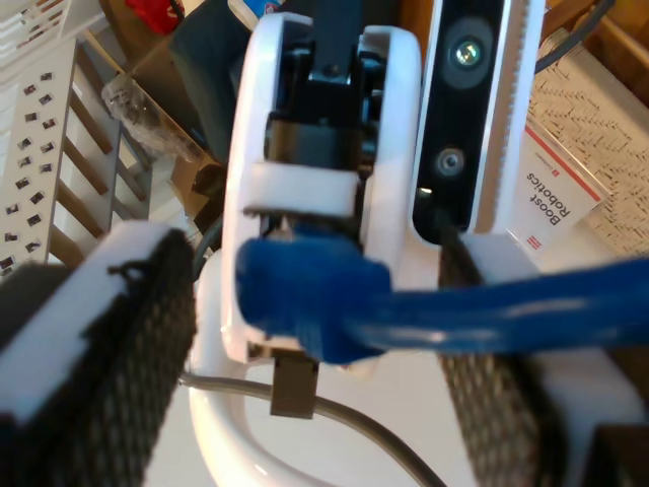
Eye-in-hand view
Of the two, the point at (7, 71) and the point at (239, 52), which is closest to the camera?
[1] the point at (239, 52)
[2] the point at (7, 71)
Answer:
1
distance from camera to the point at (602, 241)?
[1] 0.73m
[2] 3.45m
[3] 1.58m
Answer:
3
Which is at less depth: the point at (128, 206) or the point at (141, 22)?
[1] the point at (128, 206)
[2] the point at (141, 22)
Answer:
2
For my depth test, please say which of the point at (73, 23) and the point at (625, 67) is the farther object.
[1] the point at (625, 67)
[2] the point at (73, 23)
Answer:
2
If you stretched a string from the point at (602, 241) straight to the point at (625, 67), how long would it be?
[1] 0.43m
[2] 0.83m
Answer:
1
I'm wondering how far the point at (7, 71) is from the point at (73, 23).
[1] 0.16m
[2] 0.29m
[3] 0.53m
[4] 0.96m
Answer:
3
